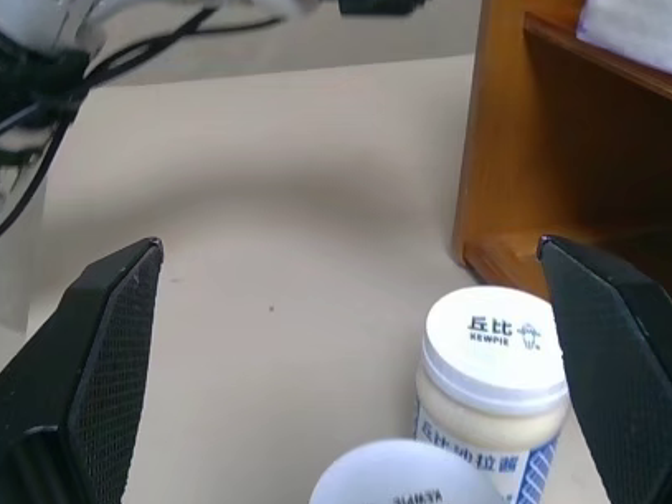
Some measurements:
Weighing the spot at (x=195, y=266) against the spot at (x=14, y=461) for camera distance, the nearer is the spot at (x=14, y=461).
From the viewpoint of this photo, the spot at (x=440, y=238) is 419 mm away.
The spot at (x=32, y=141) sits 299 mm from the camera.
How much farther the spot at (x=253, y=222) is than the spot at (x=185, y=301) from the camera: 62 mm.
